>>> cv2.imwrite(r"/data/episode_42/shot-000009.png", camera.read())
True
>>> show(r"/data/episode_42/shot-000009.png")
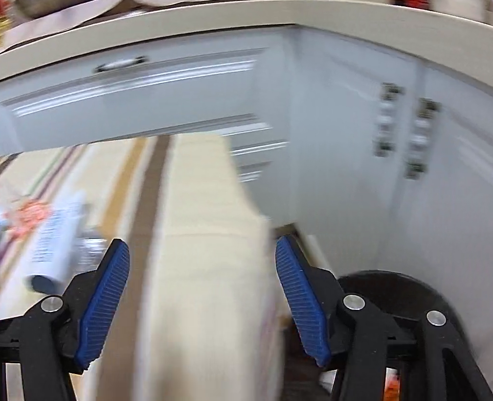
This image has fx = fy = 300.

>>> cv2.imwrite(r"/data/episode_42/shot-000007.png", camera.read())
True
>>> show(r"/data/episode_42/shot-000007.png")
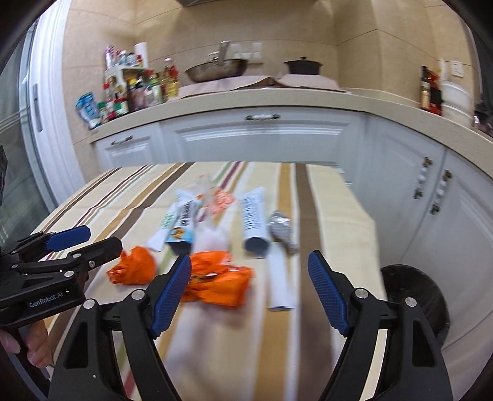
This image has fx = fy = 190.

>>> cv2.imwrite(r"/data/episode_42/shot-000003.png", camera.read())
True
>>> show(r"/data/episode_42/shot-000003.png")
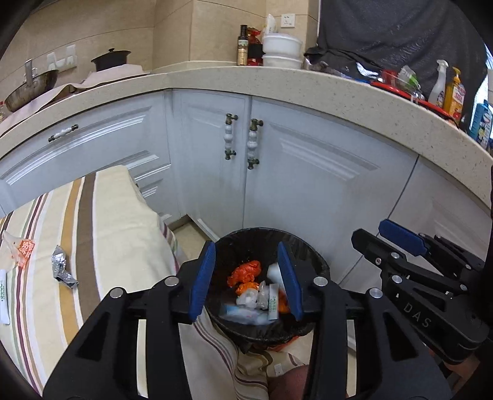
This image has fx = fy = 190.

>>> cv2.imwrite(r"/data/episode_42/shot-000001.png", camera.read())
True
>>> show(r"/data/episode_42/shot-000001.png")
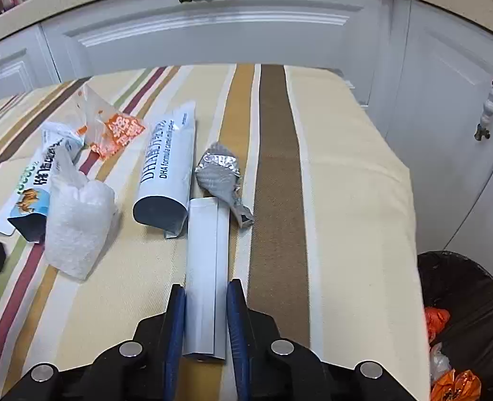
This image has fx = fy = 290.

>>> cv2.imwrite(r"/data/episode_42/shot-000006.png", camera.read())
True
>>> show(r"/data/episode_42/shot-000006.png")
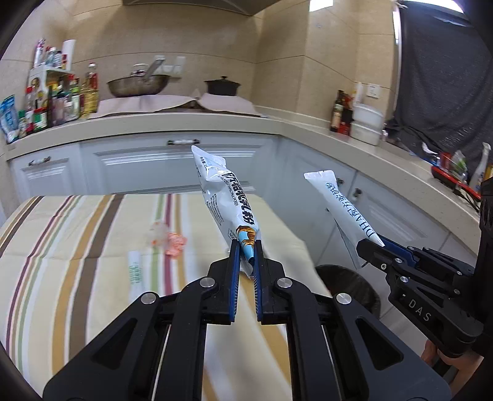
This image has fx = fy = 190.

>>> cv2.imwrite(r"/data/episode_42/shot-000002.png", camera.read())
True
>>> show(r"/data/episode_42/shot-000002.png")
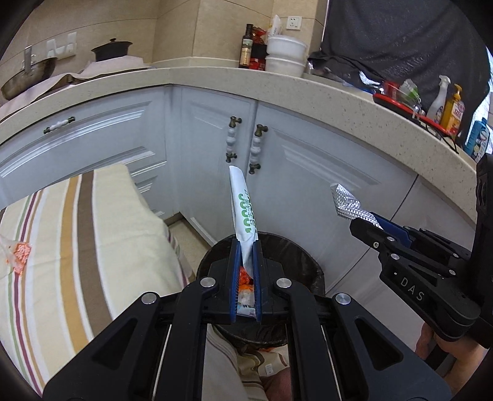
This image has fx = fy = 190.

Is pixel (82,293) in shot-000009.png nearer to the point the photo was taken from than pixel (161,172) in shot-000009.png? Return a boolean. true
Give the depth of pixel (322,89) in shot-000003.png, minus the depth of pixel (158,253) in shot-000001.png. 8.2 cm
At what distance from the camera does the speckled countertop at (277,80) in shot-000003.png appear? approximately 27.7 cm
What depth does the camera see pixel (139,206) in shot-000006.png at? approximately 38.2 cm
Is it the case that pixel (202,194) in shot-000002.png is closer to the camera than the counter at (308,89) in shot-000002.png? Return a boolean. false
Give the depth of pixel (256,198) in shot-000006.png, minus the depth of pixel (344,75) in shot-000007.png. -33.7 cm
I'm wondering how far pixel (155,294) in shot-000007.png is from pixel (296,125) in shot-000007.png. approximately 68.1 cm
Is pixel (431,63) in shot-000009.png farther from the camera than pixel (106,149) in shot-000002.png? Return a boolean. false
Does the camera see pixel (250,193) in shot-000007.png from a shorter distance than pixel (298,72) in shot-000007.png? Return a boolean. true
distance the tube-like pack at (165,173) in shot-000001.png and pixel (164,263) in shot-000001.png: approximately 4.9 cm
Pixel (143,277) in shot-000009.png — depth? approximately 21.7 cm
